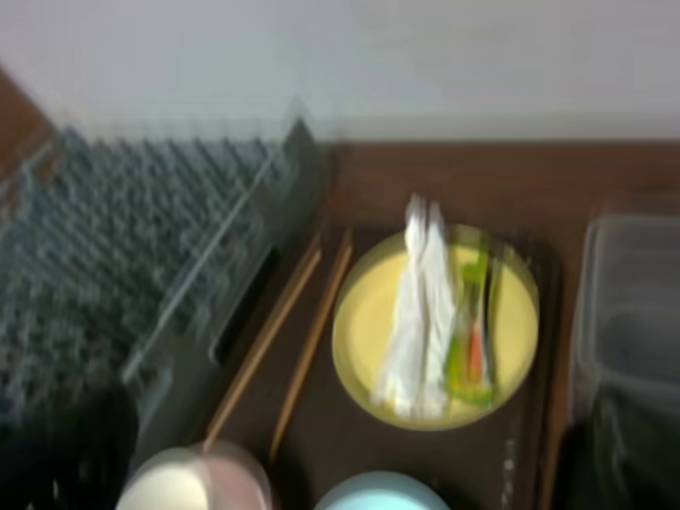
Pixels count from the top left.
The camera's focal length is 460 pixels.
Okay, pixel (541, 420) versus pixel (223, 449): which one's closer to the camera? pixel (541, 420)
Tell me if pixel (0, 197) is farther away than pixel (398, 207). yes
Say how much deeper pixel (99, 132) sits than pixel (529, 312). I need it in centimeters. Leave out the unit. 53.3
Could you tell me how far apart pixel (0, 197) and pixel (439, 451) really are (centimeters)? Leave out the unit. 74.6
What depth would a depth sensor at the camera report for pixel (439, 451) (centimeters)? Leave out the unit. 36.1
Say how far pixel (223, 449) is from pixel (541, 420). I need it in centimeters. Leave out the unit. 27.9
